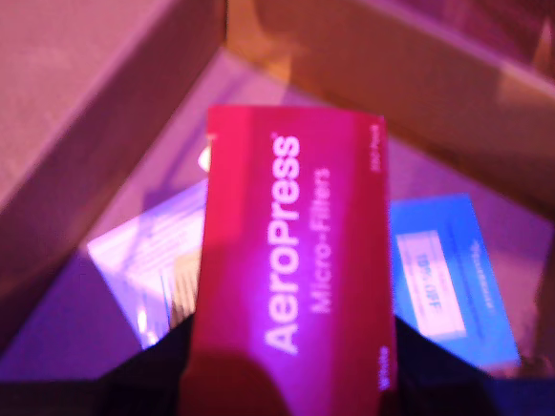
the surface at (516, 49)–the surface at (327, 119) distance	21 cm
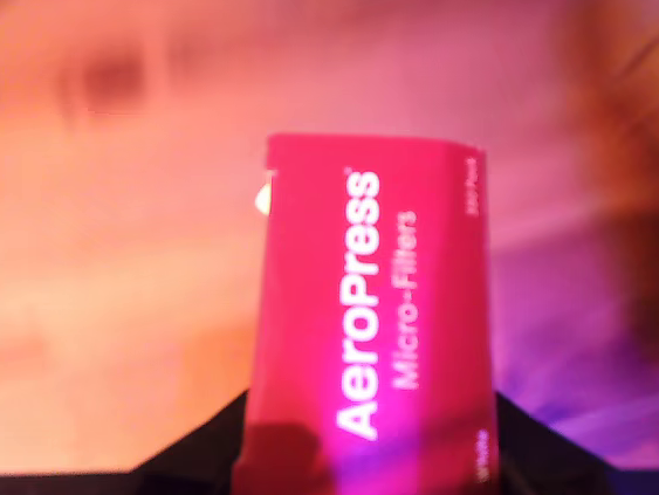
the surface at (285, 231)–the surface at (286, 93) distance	24 cm
